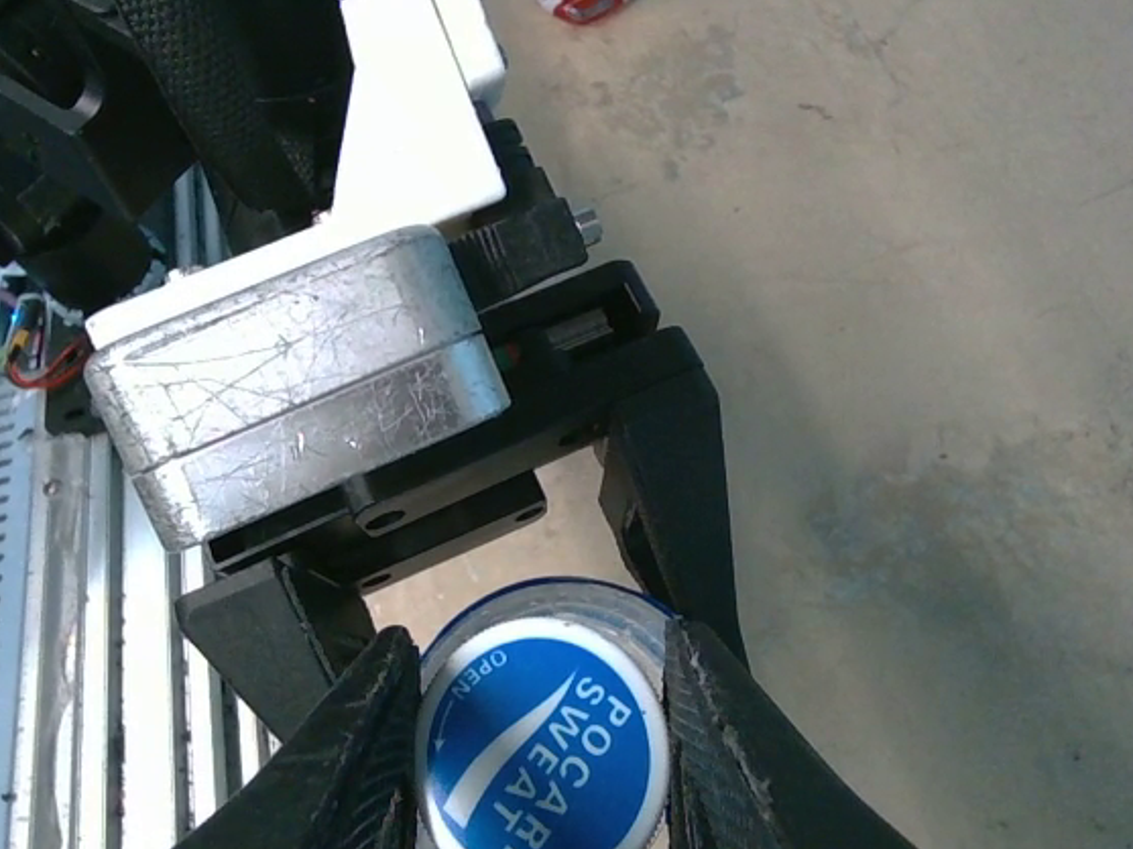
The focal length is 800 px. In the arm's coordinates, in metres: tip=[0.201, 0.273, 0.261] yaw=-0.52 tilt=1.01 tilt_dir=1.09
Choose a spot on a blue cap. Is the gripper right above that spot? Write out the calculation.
Blue cap: pixel (540, 740)
Where the gripper would land: (545, 666)
Offset right in the picture ≈ -0.001 m
Offset up in the picture ≈ -0.009 m
Picture right, in the arm's axes = (cos(yaw), sin(yaw)) = (cos(-0.52), sin(-0.52)) = (0.868, -0.497)
Picture up, in the arm's axes = (-sin(yaw), cos(yaw)) = (0.497, 0.868)
Move = offset right × picture right + offset up × picture up = -0.001 × (0.868, -0.497) + (-0.009) × (0.497, 0.868) = (-0.005, -0.007) m
Target = tip + move = (0.201, 0.273) + (-0.005, -0.007) = (0.196, 0.266) m
Length of the move = √((-0.005)² + (-0.007)²) = 0.009 m
Lined up (within 0.02 m)? 0.009 < 0.02, so yes
